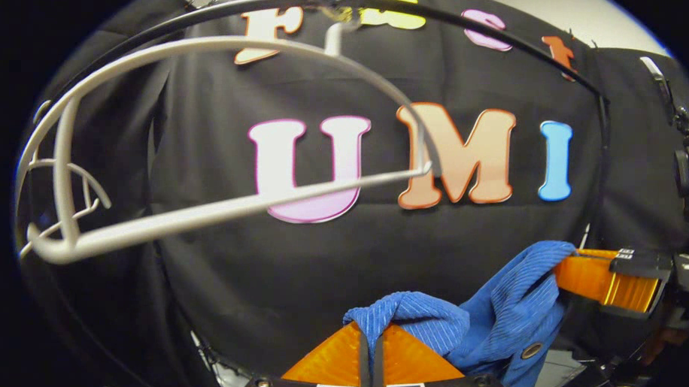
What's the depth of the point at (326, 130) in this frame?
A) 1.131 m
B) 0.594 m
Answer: B
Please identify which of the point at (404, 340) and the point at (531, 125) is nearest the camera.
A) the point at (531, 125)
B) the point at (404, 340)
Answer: B
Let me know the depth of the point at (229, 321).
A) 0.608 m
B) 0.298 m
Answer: A
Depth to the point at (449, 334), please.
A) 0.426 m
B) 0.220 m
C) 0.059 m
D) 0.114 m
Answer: D
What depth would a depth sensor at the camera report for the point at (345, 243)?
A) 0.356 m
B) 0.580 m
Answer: B
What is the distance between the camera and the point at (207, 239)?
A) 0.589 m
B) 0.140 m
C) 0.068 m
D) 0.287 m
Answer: A
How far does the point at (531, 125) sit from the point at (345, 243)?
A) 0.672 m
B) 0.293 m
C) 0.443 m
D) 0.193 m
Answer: A
